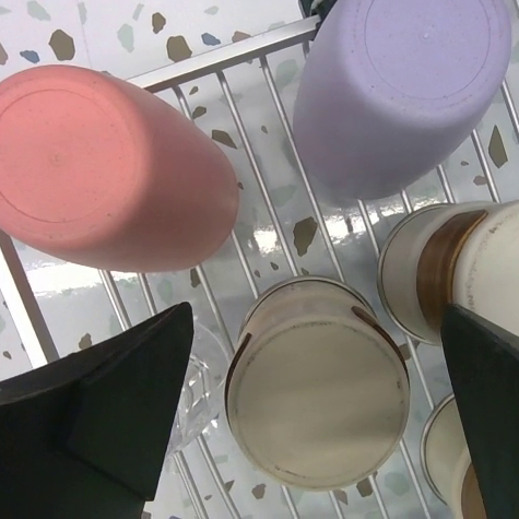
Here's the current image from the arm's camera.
To tow the beige cup at (448, 469) farther from the coral-red cup at (86, 168), which way should the robot drag it, right or left?
Answer: Right.
A box must be placed so both the beige cup at (448, 469) and the coral-red cup at (86, 168) are to its left in the image. Which one should it sit just beside, the coral-red cup at (86, 168) or the beige cup at (448, 469)?
Answer: The beige cup.
Cutting a taut straight cable from the camera to each object, which object, the beige cup at (448, 469) or the coral-red cup at (86, 168), gets the shorter cable?
Answer: The coral-red cup.
Sorting objects by depth in ascending order, with depth measured from the camera, which comes first, the coral-red cup at (86, 168) or the beige cup at (448, 469)?
Answer: The coral-red cup.
